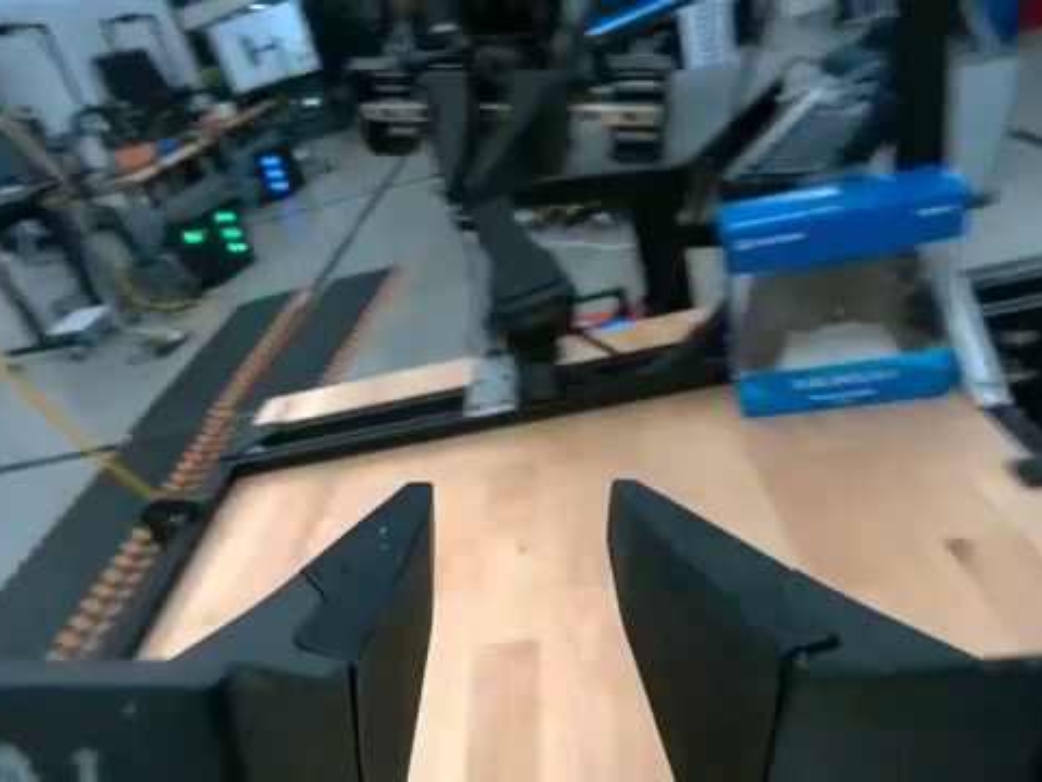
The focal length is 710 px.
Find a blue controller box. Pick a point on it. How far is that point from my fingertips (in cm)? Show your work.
Where the fingertips would meet: at (533, 521), depth ≈ 11.0 cm
Blue controller box: at (841, 339), depth ≈ 60.4 cm
Forward = object depth - fingertip depth = 60.4 - 11.0 = 49.4 cm
Right of the fingertips ≈ 31.2 cm
Down from the fingertips ≈ -6.9 cm
Straight-line distance = √(forward² + right² + down²) = √(49.4² + 31.2² + (-6.9)²) = 58.8 cm
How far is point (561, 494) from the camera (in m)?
0.63
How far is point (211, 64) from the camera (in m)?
5.41
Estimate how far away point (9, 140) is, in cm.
391.7
